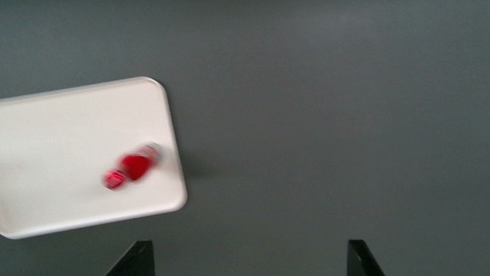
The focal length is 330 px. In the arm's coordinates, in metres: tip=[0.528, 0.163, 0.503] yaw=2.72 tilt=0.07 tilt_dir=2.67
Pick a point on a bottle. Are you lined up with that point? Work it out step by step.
Bottle: at (137, 162)
Where the gripper would land: (245, 126)
Gap right in the image ≈ -0.170 m
Gap up in the image ≈ -0.037 m
Image right, in the arm's axes = (cos(yaw), sin(yaw)) = (cos(2.72), sin(2.72)) = (-0.912, 0.409)
Image up, in the arm's axes = (-sin(yaw), cos(yaw)) = (-0.409, -0.912)
Move = gap right · image right + gap up · image up = -0.170 · (-0.912, 0.409) + (-0.037) · (-0.409, -0.912) = (0.170, -0.036) m
Target = tip + move = (0.528, 0.163) + (0.170, -0.036) = (0.698, 0.127) m
Distance to move = √(0.170² + (-0.036)²) = 0.174 m
Lined up (within 0.02 m)? 0.174 ≥ 0.02, so no
